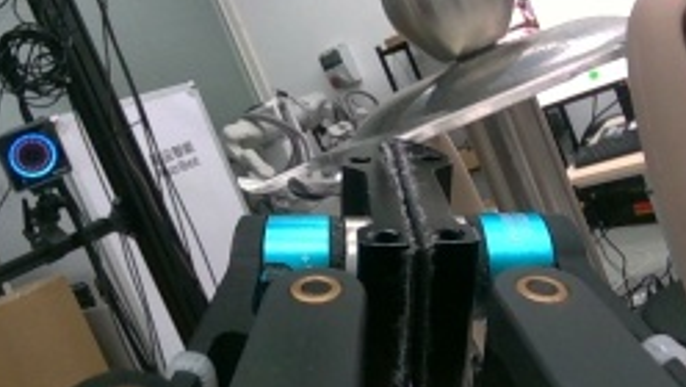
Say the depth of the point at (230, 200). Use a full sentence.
Seen from the camera, the point at (230, 200) lies at a depth of 2.67 m.
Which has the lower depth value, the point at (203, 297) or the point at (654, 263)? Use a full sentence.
Comparing how far the point at (203, 297) and the point at (654, 263) are from the camera, the nearer is the point at (203, 297).
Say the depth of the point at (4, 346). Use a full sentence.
The point at (4, 346) appears at a camera distance of 1.87 m.
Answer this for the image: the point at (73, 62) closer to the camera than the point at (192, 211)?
yes
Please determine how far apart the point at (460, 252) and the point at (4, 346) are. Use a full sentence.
distance from the point at (460, 252) to the point at (4, 346) is roughly 2.14 m
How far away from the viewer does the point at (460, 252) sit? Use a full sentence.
The point at (460, 252) appears at a camera distance of 0.08 m.
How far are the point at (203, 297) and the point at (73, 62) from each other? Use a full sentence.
A string stretched from the point at (203, 297) to the point at (73, 62) would measure 0.66 m.
